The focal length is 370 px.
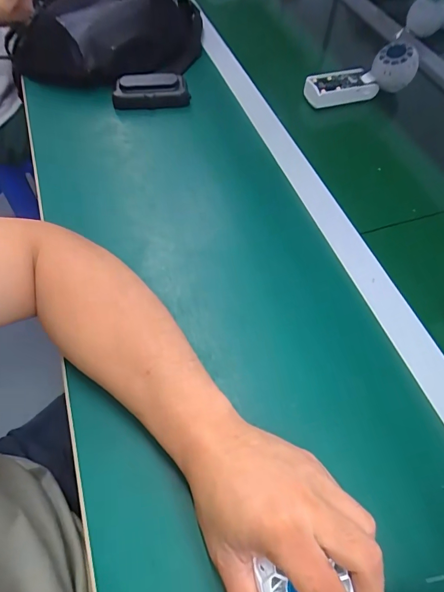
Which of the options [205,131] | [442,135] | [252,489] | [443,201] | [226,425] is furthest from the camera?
[443,201]

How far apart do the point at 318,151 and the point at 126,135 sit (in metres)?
0.336

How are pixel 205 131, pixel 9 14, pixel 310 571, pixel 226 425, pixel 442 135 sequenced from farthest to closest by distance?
1. pixel 442 135
2. pixel 9 14
3. pixel 205 131
4. pixel 226 425
5. pixel 310 571

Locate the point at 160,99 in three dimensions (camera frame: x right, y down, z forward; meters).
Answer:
(-0.089, -0.281, 0.529)

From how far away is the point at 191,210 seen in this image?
0.463 meters

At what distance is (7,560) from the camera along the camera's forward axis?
27.8 cm

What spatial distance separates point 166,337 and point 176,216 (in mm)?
211

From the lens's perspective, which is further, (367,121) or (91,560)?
(367,121)

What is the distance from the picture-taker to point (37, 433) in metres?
0.491

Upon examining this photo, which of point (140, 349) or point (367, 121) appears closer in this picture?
point (140, 349)

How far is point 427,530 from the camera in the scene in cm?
28.9

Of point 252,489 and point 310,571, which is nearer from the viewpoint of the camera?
point 310,571

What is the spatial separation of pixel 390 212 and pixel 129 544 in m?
0.797

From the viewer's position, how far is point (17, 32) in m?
0.594

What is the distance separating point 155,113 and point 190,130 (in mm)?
61

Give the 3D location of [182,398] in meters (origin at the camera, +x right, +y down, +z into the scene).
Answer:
(-0.028, 0.073, 0.264)

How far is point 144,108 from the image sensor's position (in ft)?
1.767

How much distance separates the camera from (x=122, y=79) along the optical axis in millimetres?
517

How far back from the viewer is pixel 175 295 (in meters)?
0.383

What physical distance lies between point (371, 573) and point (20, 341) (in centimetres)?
136.5

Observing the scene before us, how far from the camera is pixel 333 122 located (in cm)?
60.5

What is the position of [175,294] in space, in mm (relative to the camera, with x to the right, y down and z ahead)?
(-48, -1, 384)

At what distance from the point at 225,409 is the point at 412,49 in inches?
22.99
